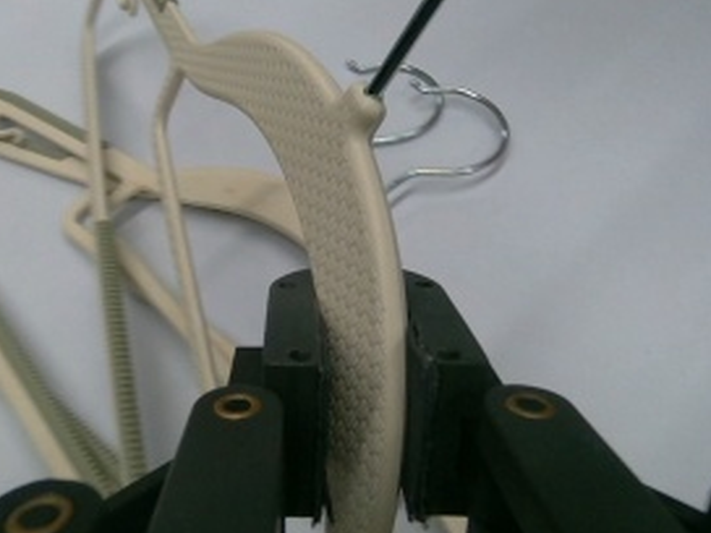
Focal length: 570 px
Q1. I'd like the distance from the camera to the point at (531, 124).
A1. Around 23.7 centimetres

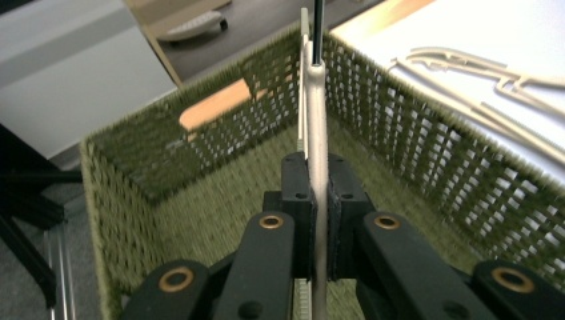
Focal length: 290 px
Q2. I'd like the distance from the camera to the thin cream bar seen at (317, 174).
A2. Around 8.9 centimetres

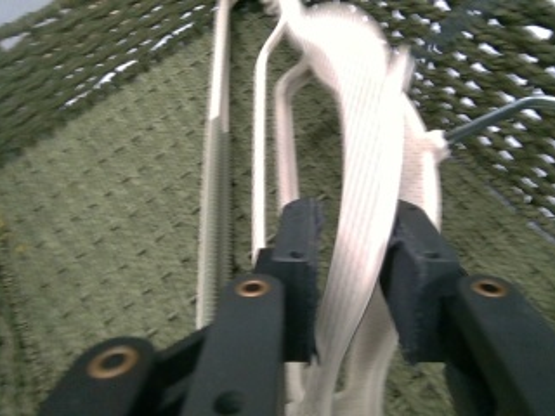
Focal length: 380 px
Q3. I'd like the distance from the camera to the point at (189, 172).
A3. Around 24.2 centimetres

